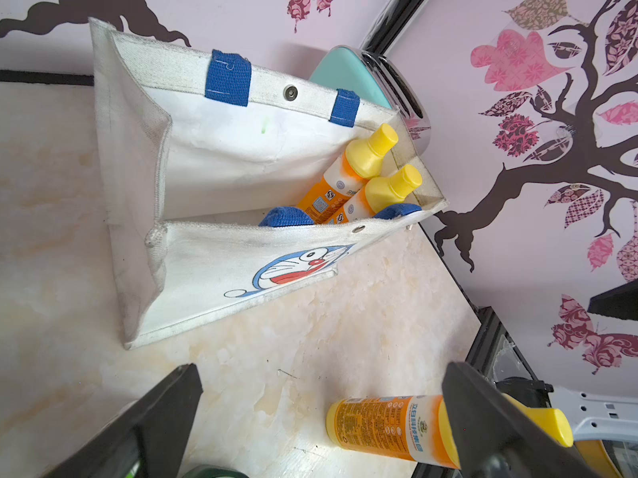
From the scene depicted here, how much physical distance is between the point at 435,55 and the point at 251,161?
62.9cm

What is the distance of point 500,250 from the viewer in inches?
27.76

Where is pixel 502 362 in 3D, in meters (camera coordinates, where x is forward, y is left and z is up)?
(0.669, -0.452, -0.285)

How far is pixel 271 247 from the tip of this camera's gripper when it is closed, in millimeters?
111

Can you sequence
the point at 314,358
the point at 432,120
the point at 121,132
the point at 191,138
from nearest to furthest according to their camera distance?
1. the point at 121,132
2. the point at 191,138
3. the point at 314,358
4. the point at 432,120

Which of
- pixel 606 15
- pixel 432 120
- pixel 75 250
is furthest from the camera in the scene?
pixel 432 120

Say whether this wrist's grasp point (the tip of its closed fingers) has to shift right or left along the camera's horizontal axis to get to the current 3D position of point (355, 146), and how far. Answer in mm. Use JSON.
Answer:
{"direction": "right", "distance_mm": 45}

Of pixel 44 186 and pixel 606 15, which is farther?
pixel 606 15

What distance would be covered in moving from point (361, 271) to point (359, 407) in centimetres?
24.4

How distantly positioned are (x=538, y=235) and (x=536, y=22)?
0.429 metres

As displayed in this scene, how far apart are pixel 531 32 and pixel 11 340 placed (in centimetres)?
92.4

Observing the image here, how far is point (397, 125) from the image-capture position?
348mm

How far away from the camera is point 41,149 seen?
1.039 ft

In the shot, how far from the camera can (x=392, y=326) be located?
1.716 ft

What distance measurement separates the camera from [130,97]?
0.161 metres

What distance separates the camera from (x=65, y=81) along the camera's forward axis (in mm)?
376

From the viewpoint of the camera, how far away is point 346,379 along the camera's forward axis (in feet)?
1.388

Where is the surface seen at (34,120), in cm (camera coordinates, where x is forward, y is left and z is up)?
(32.4, 35.1, 13.7)

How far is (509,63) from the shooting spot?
580 millimetres

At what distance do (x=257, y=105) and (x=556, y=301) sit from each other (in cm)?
80.2

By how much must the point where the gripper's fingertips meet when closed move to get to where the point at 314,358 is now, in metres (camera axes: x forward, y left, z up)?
(0.309, 0.007, -0.119)

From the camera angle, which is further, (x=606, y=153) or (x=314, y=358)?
(x=606, y=153)

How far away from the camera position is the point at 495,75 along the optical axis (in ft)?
1.977

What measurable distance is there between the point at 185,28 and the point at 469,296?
902 mm

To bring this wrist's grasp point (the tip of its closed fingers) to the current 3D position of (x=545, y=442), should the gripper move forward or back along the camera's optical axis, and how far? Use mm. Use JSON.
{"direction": "back", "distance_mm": 36}

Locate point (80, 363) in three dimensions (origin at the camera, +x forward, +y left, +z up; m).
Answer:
(0.267, 0.234, -0.114)

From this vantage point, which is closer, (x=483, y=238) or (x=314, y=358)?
(x=314, y=358)
